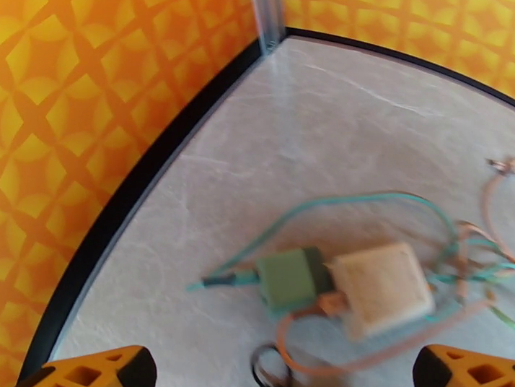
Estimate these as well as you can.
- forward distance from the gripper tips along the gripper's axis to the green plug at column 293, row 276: 10.1 cm
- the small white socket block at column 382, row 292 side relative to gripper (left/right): right
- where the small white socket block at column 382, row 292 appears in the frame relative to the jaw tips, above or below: above
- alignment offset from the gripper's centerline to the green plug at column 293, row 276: 0.7 cm to the right, 4.6 cm down
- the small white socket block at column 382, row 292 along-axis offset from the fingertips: 7.7 cm
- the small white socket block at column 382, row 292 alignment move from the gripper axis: 6.3 cm to the right, 4.2 cm down
